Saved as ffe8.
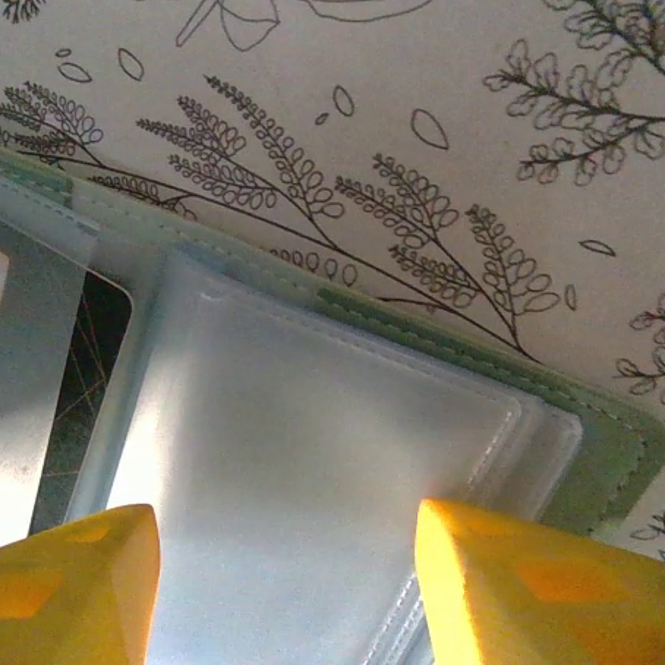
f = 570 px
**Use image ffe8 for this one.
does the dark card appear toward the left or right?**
Left

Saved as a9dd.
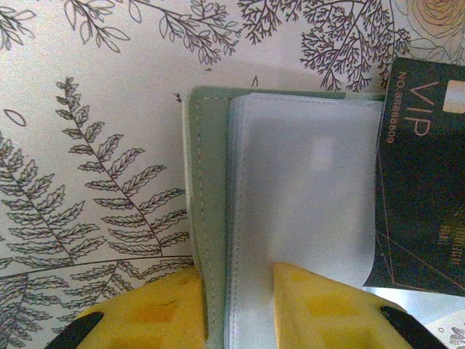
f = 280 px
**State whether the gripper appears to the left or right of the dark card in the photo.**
Left

